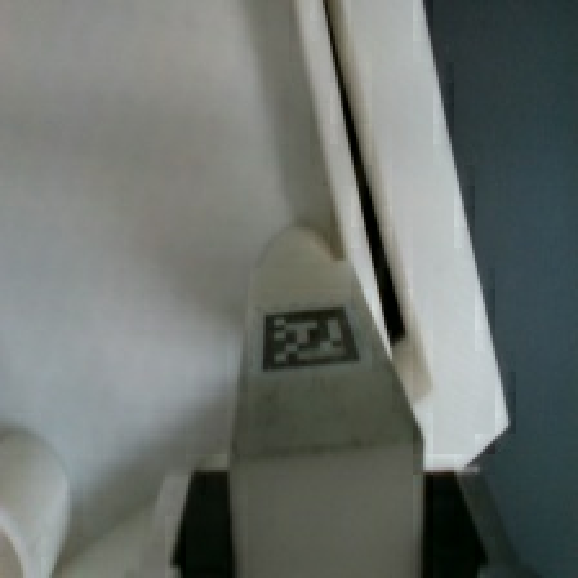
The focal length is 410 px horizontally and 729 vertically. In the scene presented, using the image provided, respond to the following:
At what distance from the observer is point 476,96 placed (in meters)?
0.144

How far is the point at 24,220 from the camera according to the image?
0.467ft

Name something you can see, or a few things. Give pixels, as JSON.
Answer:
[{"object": "tagged leg", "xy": [313, 362]}]

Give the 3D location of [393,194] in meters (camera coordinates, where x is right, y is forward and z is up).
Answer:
(0.030, 0.120, 0.015)

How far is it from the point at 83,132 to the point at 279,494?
0.112 metres

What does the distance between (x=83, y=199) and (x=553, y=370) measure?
18.0 cm

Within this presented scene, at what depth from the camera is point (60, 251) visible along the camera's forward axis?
0.474 feet

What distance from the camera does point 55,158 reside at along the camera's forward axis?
14.0cm

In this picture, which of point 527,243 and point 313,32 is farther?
point 527,243

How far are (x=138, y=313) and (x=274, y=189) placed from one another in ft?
0.184

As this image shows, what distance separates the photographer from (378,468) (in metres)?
0.065

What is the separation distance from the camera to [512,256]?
0.505 ft

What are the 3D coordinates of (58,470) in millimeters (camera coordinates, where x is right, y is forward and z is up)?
(-88, 152, -39)

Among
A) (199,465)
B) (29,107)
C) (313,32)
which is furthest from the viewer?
(199,465)

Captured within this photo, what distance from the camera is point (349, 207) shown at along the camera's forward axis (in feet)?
0.421

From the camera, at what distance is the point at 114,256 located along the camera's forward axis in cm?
14.5

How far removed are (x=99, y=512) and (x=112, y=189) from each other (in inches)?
2.84

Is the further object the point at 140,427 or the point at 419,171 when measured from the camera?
the point at 140,427
